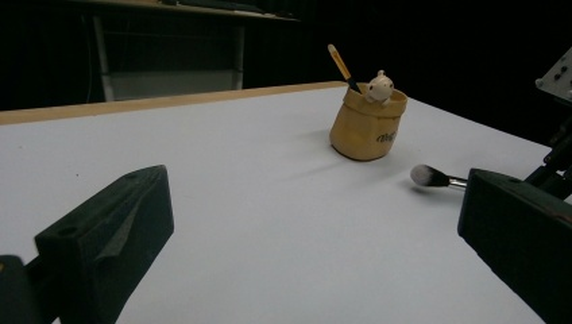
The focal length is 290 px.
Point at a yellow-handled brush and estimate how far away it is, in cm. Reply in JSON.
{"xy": [340, 64], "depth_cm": 33.3}
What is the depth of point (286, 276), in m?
0.201
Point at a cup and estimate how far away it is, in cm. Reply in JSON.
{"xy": [367, 124], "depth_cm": 33.5}
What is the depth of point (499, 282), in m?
0.224
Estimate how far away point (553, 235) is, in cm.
6.2
